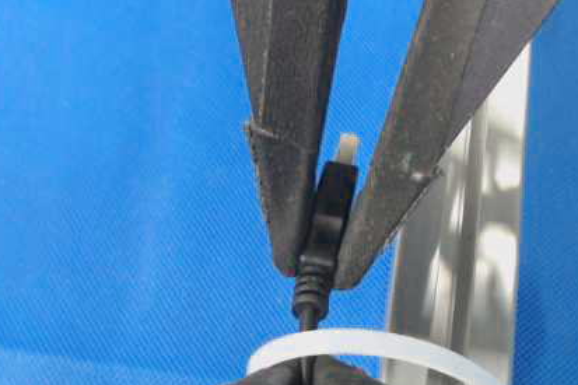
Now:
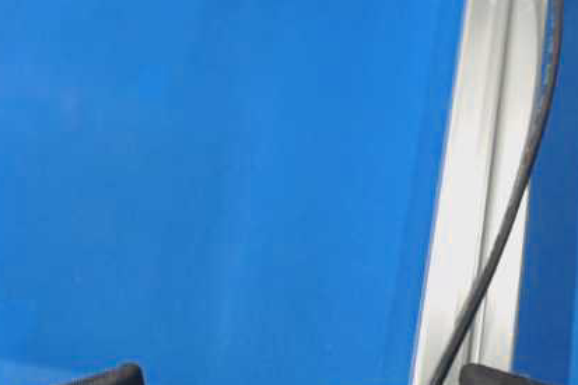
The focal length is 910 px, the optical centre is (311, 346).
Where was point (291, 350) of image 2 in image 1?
[222, 306]
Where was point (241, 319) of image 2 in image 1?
[159, 270]
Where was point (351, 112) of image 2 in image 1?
hidden
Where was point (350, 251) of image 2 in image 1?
hidden
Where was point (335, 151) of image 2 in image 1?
hidden
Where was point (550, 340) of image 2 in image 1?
[544, 284]
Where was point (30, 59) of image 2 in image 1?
out of view
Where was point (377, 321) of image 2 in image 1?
hidden
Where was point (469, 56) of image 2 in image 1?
out of view
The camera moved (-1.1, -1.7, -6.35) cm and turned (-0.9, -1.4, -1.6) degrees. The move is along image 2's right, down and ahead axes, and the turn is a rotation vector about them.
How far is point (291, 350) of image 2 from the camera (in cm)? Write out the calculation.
Match in image 1: (222, 306)
Lens distortion: small
Without the rotation = (222, 306) rotated by (0.9, 1.4, 1.6) degrees = (246, 290)
Disparity in y = 290 - 350 = -60 px
Pixels from centre = 290 - 346 = -56 px
Depth = (focal length * move down - pixels from centre * move ahead) / disparity = (910 * (-1.7) - (-56) * (-6.35)) / (-60) = (-1547 - 355.6) / (-60) = -1902.6 / (-60) = 31.7 cm
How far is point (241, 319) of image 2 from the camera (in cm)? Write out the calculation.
Match in image 1: (159, 270)
Lens distortion: small
Without the rotation = (159, 270) rotated by (0.9, 1.4, 1.6) degrees = (184, 252)
Disparity in y = 252 - 319 = -67 px
Pixels from centre = 252 - 346 = -94 px
Depth = (focal length * move down - pixels from centre * move ahead) / disparity = (910 * (-1.7) - (-94) * (-6.35)) / (-67) = (-1547 - 596.9) / (-67) = -2143.9 / (-67) = 32.0 cm
